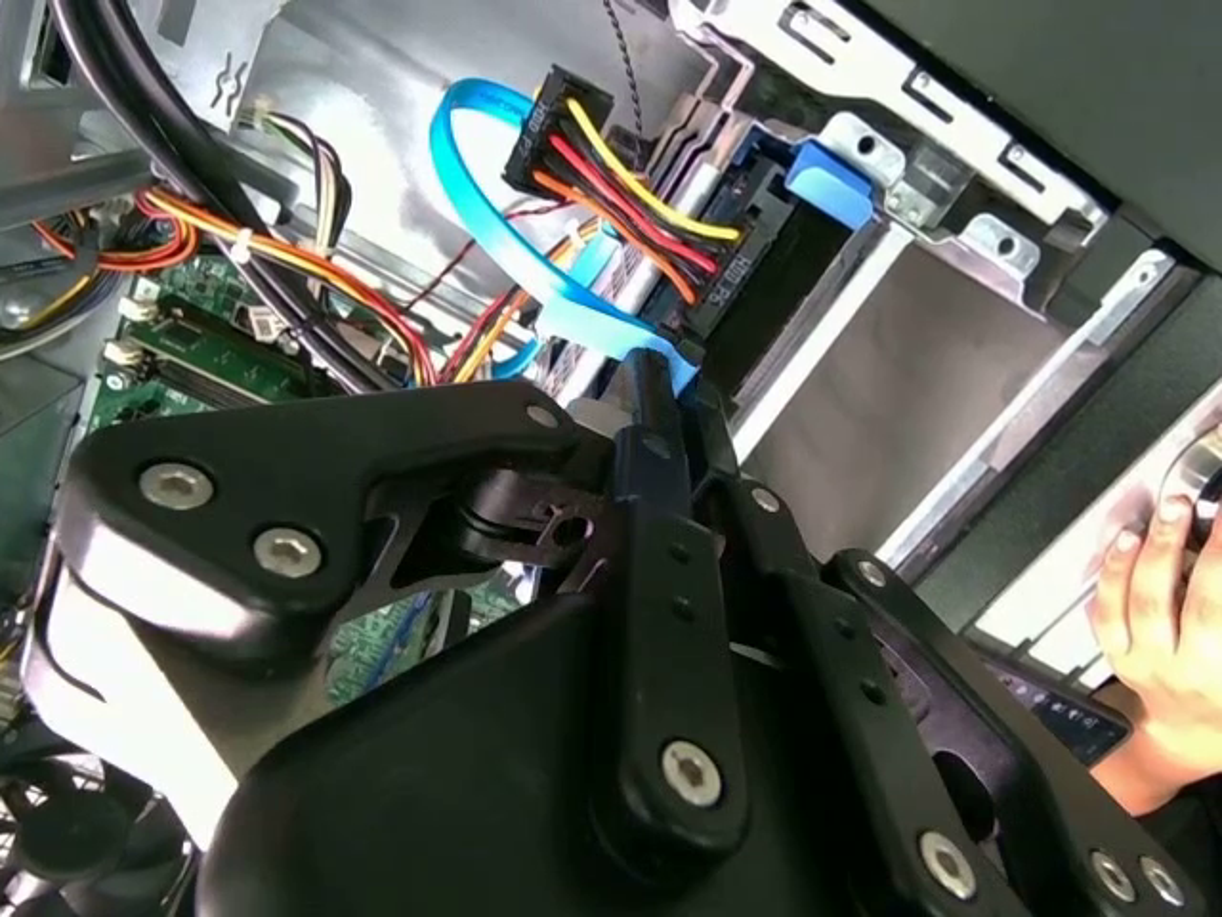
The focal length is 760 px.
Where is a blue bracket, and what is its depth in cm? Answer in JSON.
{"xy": [821, 180], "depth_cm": 13.7}
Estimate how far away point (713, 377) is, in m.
0.166
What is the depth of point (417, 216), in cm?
29.8
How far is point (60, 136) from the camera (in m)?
0.208
